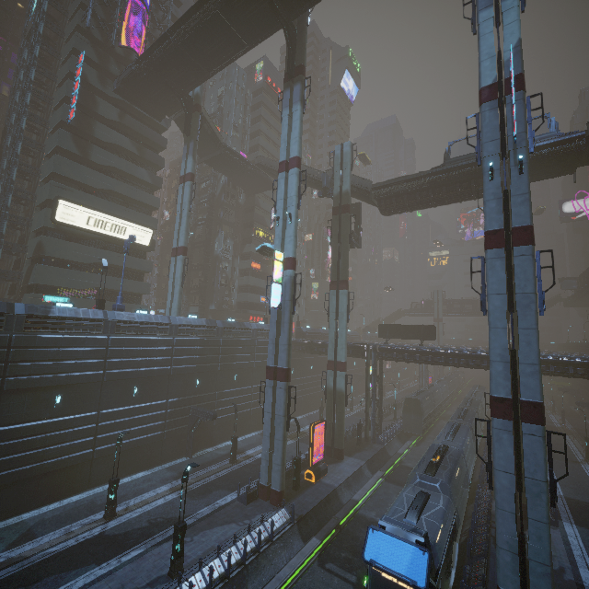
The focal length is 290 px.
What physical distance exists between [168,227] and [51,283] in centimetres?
3024

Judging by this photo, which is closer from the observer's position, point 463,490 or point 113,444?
point 463,490

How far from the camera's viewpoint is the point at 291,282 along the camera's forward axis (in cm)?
2417

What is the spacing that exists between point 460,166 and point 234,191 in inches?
1416

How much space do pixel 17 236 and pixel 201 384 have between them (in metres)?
29.8

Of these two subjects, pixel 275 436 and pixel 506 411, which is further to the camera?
pixel 275 436

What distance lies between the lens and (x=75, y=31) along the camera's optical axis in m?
34.5

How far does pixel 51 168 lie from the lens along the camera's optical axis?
31328mm

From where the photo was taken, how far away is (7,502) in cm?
1933

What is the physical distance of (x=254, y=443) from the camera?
34531 mm

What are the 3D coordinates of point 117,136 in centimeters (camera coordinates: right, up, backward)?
(-2205, 1965, -3666)

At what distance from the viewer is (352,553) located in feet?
63.1

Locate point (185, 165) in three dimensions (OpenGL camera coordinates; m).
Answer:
(-13.23, 15.68, -35.72)

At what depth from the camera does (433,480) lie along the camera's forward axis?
2067cm

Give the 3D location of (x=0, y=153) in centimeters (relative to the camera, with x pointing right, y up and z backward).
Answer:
(-3710, 1782, -3716)

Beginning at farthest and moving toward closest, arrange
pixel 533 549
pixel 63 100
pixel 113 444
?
pixel 63 100
pixel 113 444
pixel 533 549

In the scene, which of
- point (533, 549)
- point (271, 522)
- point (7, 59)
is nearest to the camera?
point (533, 549)

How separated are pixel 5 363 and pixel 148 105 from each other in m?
33.5

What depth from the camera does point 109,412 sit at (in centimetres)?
2431

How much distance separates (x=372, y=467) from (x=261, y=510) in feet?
47.6

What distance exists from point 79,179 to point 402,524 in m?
42.3

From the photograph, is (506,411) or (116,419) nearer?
(506,411)

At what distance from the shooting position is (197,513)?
20.9m
